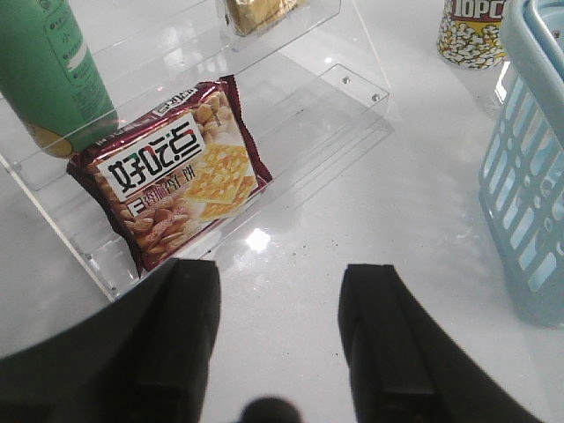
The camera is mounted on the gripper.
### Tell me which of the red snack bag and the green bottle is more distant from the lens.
the red snack bag

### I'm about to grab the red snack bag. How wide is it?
0.137 m

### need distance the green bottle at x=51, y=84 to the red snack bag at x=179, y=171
0.106 m

